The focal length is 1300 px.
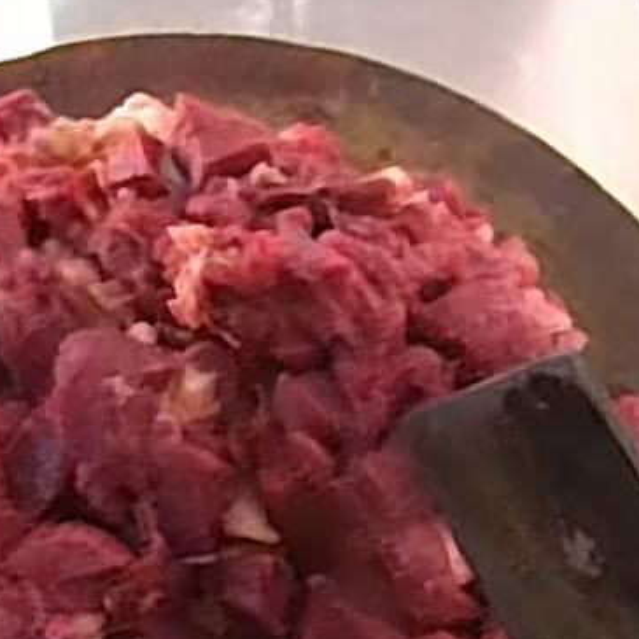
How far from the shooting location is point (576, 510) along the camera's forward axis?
0.390 m

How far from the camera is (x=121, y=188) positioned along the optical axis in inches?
19.47

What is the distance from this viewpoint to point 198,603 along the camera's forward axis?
44.7 centimetres

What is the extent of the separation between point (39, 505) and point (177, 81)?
21.6 centimetres

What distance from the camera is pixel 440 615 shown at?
458 millimetres

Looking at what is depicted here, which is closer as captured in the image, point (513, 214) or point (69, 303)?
point (69, 303)

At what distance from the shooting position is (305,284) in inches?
17.26

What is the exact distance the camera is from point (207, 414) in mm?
441

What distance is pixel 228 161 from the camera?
0.490 meters

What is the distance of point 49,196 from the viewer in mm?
479

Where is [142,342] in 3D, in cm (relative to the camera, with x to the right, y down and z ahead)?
(-6.1, 0.8, 44.4)

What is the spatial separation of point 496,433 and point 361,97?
228mm

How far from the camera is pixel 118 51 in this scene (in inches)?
22.40

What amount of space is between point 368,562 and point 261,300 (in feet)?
0.313

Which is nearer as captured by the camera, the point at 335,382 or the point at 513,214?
the point at 335,382

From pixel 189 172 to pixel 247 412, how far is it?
0.107 metres

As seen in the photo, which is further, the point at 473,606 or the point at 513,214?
the point at 513,214

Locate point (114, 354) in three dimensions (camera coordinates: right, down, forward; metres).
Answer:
(-0.069, 0.012, 0.435)

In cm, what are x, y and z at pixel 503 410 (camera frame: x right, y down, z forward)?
(5.4, 2.7, 39.5)

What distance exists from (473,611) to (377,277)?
0.389ft

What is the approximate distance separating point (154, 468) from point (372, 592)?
0.087 m
